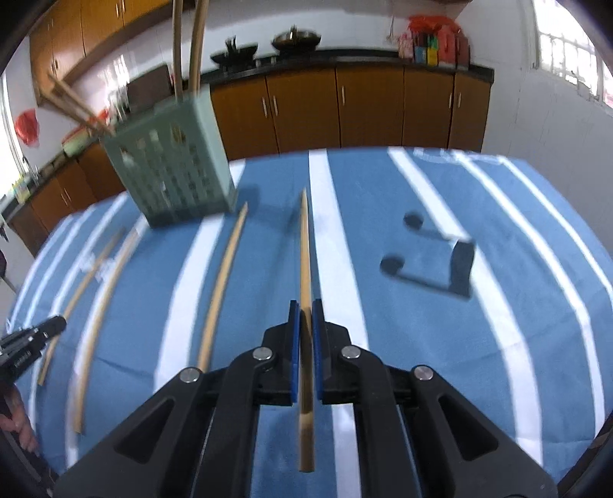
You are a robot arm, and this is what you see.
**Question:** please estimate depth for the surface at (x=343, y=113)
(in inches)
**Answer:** Around 47.1 in

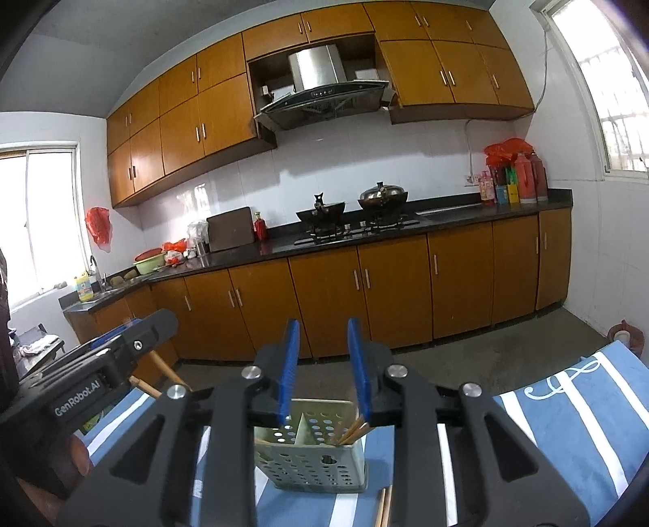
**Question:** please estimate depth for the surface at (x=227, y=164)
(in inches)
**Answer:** Around 72.6 in

